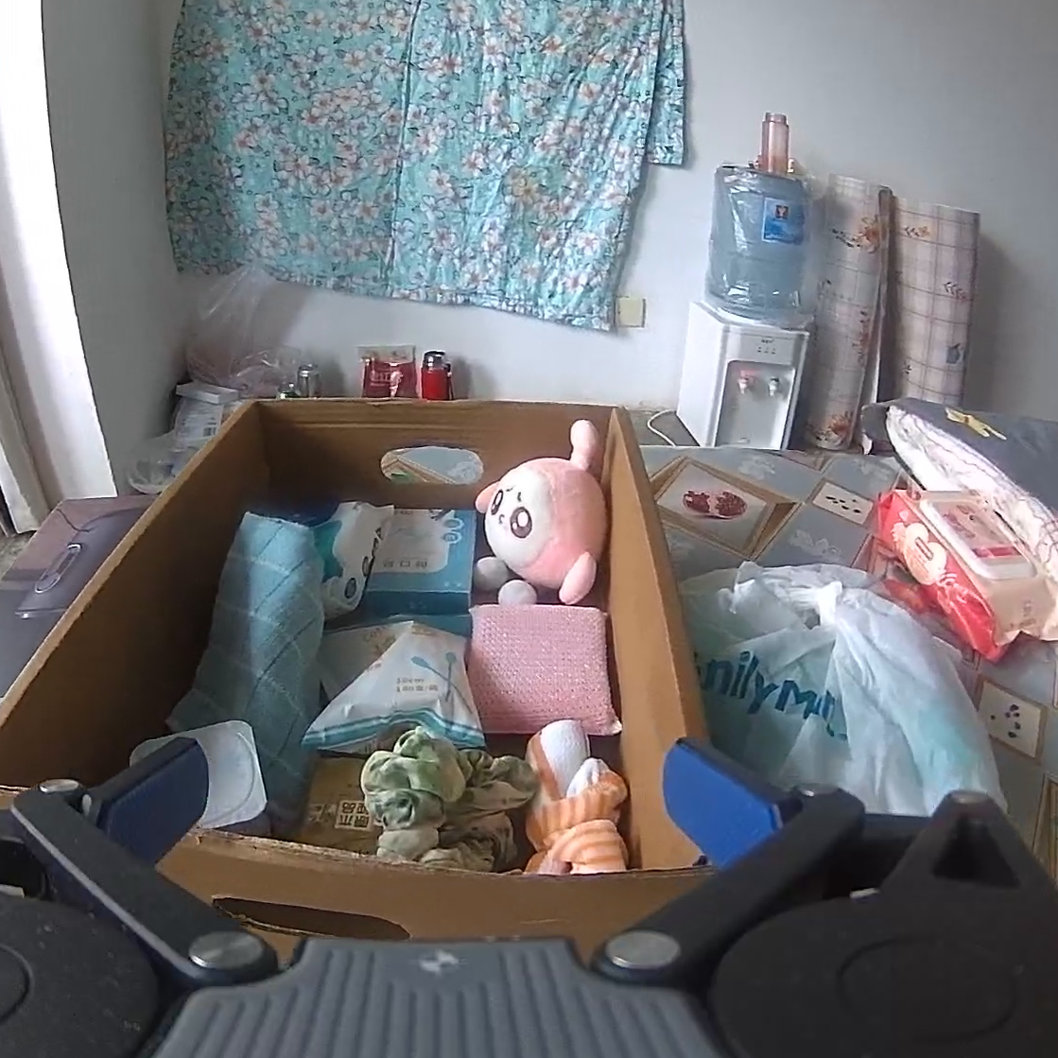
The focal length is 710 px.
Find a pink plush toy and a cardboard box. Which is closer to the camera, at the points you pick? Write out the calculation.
Pink plush toy: at (547, 512), depth: about 42.8 cm
Cardboard box: at (100, 687), depth: about 29.9 cm
Comparison: 29.9 < 42.8
Closer to the camera: cardboard box
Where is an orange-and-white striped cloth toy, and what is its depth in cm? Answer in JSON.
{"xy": [573, 811], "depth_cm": 28.7}
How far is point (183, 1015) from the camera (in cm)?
4.8
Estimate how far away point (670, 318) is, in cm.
179.2
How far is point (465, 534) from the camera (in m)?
0.493
